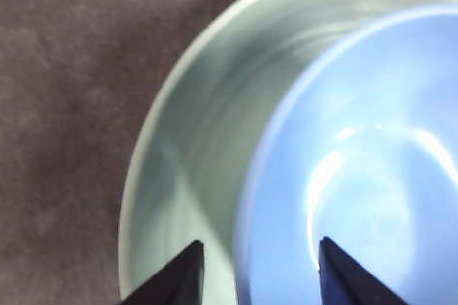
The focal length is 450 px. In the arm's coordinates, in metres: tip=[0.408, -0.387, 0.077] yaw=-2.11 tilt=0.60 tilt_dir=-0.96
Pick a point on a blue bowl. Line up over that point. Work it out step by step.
Blue bowl: pixel (417, 149)
Going straight down, the gripper lands at: (254, 250)
Error right in the image ≈ 0.070 m
Error up in the image ≈ 0.037 m
Image right, in the arm's axes = (cos(yaw), sin(yaw)) = (cos(-2.11), sin(-2.11)) = (-0.513, -0.858)
Image up, in the arm's axes = (-sin(yaw), cos(yaw)) = (0.858, -0.513)
Move = error right × image right + error up × image up = 0.070 × (-0.513, -0.858) + 0.037 × (0.858, -0.513) = (-0.004, -0.079) m
Target = tip + move = (0.408, -0.387) + (-0.004, -0.079) = (0.404, -0.466) m
Length of the move = √((-0.004)² + (-0.079)²) = 0.079 m
Already lined up (within 0.02 m)? 0.079 ≥ 0.02, so no
